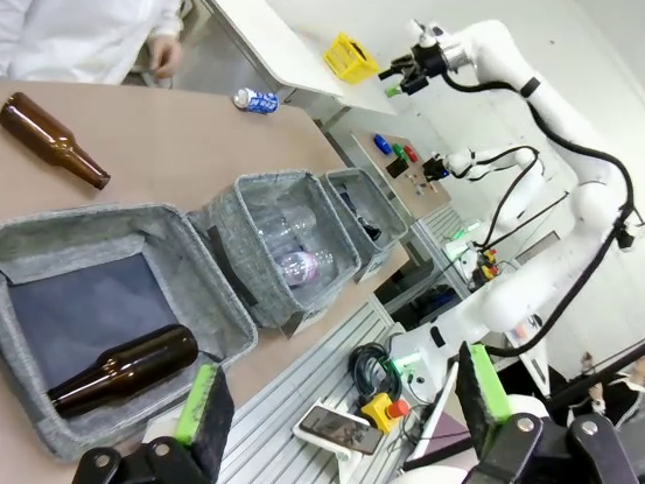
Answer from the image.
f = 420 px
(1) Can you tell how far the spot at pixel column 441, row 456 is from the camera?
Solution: 0.681 m
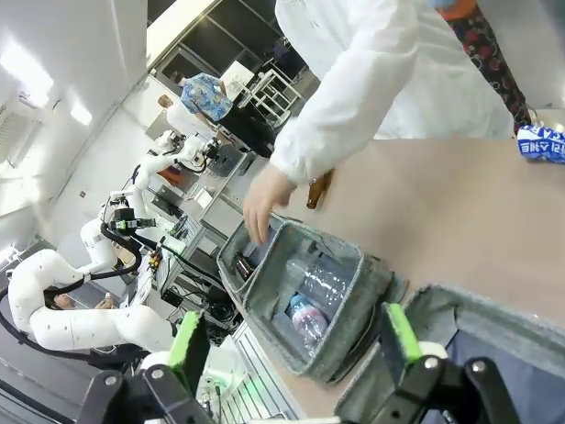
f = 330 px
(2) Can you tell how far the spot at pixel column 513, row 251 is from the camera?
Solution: 0.381 m
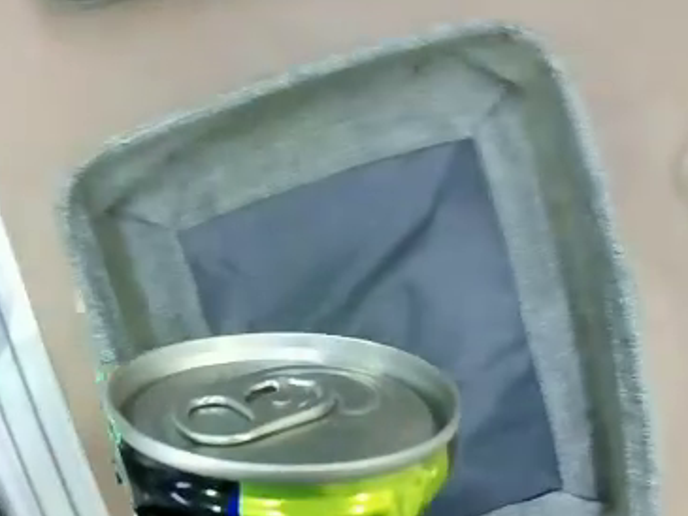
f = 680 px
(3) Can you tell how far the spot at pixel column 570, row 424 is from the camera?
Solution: 0.354 m
